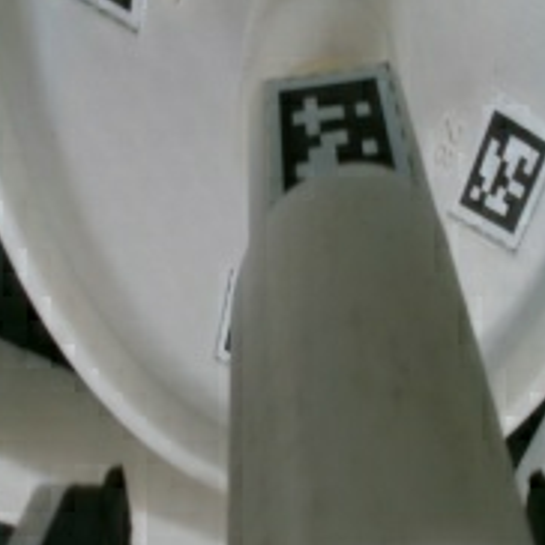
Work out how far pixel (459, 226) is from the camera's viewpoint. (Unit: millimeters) Depth: 153 millimeters.
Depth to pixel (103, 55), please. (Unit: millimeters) Roughly 141 millimeters from the viewpoint.
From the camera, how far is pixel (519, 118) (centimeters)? The depth is 13.9 centimeters.
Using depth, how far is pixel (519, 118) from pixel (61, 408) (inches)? Best guess: 6.7 inches.
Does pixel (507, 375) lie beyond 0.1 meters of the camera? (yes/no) yes
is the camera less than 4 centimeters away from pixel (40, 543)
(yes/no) no
